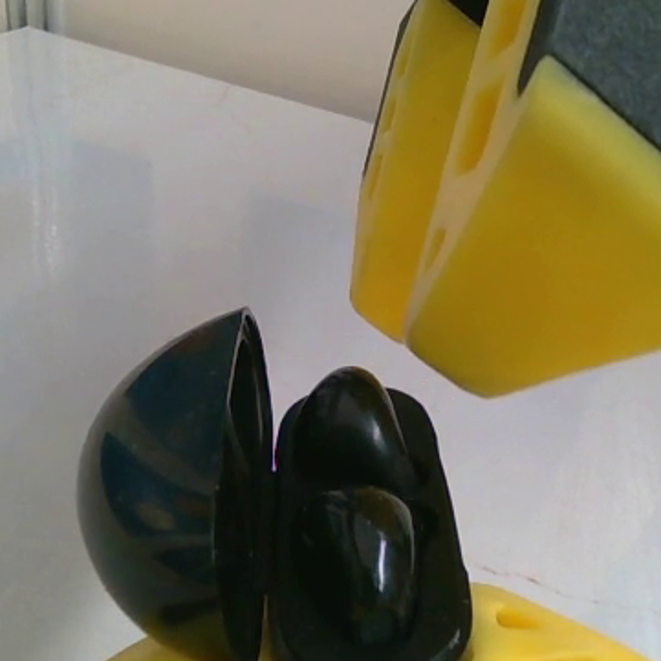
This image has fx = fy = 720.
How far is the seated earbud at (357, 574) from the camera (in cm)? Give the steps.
True size ≈ 1.7 cm
Edge pixels: (349, 487), (364, 645)
Apparent size = √((364 − 349)² + (645 − 487)²) = 159 px
Depth = focal length × true size / apparent size = 720 × 1.7 / 159 = 7.7 cm
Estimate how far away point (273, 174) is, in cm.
49.8
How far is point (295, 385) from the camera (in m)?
0.318
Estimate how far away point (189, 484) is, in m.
0.073
